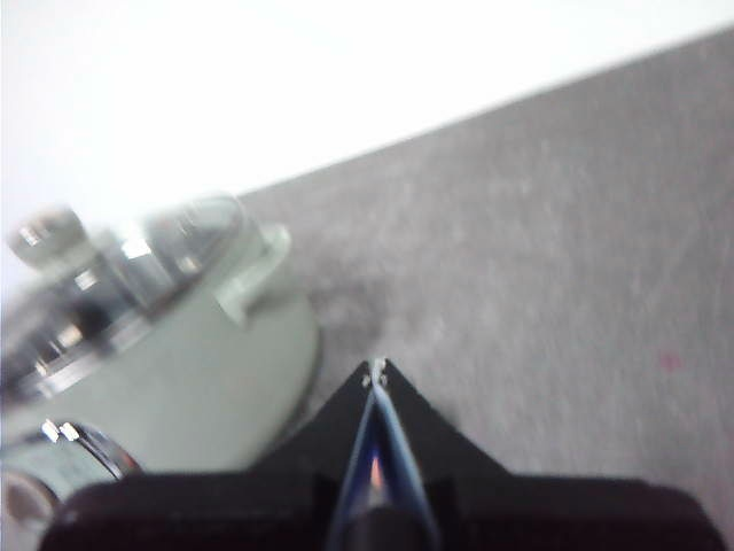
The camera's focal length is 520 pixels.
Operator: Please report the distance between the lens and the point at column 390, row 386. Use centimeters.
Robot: It's roughly 11 cm from the lens.
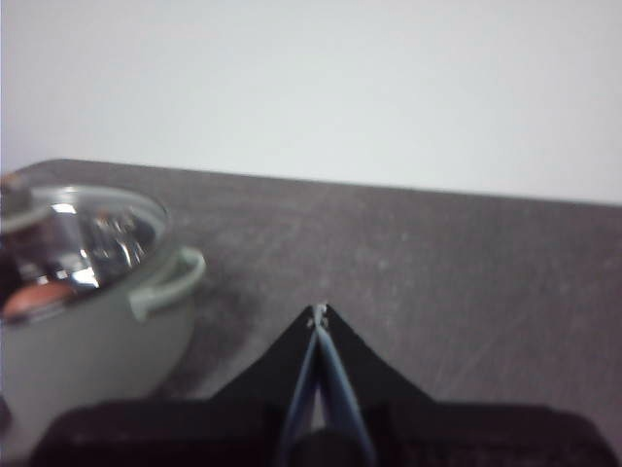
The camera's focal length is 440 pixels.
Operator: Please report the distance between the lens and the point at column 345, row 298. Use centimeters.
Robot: It's roughly 51 cm from the lens.
